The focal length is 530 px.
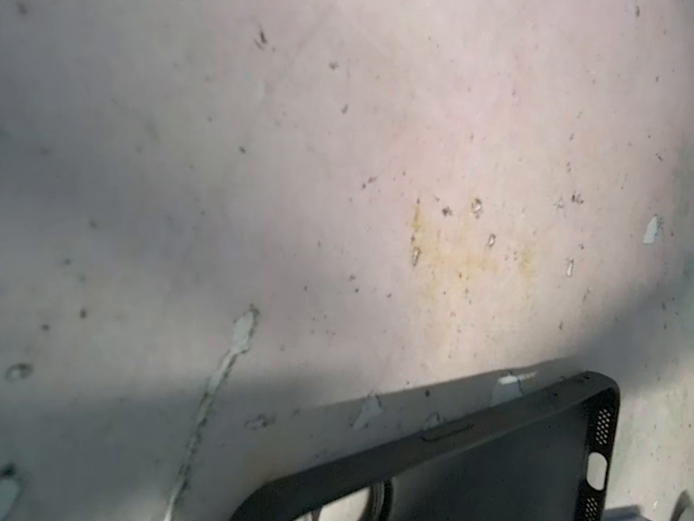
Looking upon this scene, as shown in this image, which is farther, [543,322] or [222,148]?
[543,322]

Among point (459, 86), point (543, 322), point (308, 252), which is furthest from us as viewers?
point (543, 322)

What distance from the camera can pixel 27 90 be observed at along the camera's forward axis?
7.2cm

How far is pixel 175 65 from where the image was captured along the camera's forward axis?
0.08 m

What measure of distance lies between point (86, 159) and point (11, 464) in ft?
0.13

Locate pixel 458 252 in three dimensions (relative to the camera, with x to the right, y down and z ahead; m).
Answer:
(0.027, -0.001, 0.128)

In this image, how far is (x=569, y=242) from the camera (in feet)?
0.53

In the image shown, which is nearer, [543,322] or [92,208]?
[92,208]

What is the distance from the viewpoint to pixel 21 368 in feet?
0.24

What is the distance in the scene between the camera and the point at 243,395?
95 mm

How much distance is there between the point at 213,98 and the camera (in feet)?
0.28

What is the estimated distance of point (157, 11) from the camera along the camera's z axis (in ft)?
0.26

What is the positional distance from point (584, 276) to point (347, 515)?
0.356ft

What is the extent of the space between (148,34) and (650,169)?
7.05 inches

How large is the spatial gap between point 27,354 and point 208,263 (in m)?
0.03

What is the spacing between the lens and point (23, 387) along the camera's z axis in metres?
0.07

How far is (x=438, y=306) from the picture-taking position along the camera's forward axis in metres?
0.13

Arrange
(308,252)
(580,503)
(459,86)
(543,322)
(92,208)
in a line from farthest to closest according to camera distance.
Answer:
(580,503)
(543,322)
(459,86)
(308,252)
(92,208)

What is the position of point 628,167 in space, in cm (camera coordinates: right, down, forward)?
(9.7, -2.9, 18.0)

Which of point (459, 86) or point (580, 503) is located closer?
point (459, 86)

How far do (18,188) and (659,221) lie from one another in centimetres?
21.1

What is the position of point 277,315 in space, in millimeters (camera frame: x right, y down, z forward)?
(-12, 10, 98)

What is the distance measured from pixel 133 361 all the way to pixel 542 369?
123 millimetres
